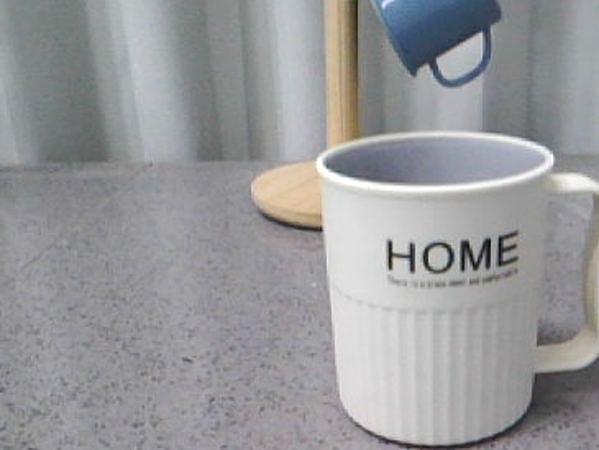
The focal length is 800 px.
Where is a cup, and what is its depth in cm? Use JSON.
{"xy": [435, 215], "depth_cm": 23.7}
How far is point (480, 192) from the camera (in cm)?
23.4
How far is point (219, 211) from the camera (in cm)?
54.1
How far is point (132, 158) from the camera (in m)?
0.690
